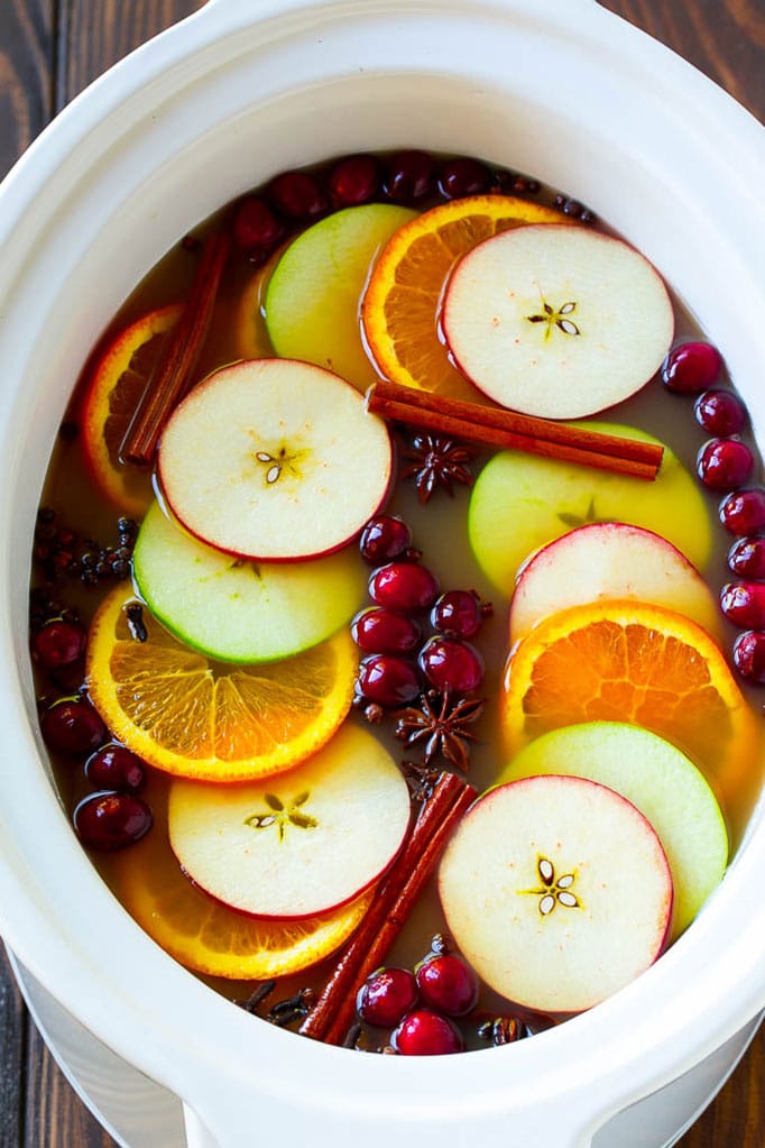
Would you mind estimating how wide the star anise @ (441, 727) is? 0.021 meters
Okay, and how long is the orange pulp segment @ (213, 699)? 0.073 meters
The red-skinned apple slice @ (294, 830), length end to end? 0.066 meters
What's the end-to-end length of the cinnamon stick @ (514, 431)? 0.088 meters
